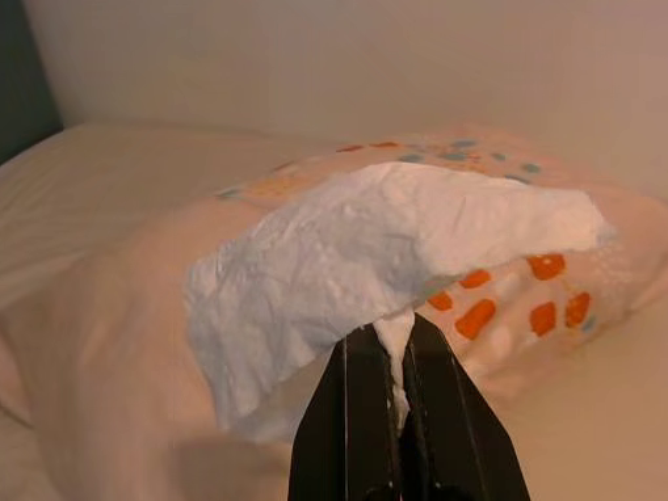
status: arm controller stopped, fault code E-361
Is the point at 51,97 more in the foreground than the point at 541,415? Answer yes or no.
no
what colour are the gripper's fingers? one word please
black
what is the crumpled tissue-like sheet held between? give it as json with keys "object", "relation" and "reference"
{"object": "crumpled tissue-like sheet", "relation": "between", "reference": "gripper fingers"}
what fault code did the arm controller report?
it's E-361
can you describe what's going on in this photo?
a black gripper is pinching a crumpled, whitish piece of thin material that looks like tissue or paper towel. behind it is some pale, soft fabric with a colourful pattern on part of it. the background is a plain, light wall with a dark greenish area in the top left corner.
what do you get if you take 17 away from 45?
45 minus 17 is 28.
